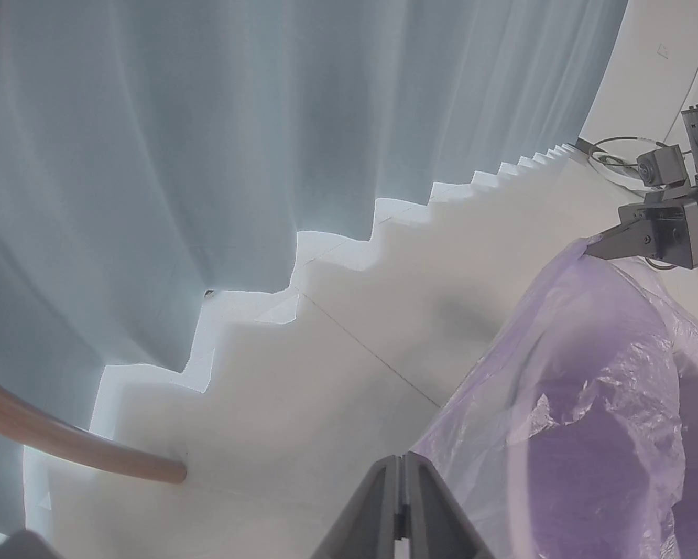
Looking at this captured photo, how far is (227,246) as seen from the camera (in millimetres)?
358

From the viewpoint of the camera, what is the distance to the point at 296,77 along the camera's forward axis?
32.3cm

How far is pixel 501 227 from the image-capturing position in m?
0.629

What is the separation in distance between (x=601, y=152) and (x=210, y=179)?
217.2 cm

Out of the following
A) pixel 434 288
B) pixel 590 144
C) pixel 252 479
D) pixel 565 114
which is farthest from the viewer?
pixel 590 144

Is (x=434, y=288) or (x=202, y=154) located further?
(x=434, y=288)

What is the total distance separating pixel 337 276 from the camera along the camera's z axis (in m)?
0.498

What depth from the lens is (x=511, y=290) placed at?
0.475m

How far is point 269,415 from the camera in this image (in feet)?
1.038

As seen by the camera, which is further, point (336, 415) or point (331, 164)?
point (331, 164)

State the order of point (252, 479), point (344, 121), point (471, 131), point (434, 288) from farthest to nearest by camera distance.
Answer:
point (471, 131), point (434, 288), point (344, 121), point (252, 479)

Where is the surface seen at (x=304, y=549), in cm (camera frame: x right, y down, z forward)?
(-6.0, 27.9, 20.4)

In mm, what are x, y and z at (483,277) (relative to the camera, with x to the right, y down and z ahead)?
(266, -10, 500)

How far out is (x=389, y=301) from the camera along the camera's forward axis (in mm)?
455

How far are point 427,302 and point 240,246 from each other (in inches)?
12.14

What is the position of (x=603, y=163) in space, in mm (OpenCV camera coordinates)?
(1505, -786, 1172)

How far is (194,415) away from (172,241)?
22.3 cm

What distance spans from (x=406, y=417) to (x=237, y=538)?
25.1 centimetres

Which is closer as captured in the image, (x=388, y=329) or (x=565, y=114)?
(x=388, y=329)

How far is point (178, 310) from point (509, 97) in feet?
2.958

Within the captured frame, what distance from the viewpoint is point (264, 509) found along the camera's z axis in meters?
0.234

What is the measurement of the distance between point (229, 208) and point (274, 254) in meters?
0.091

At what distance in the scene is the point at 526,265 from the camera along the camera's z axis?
20.83 inches
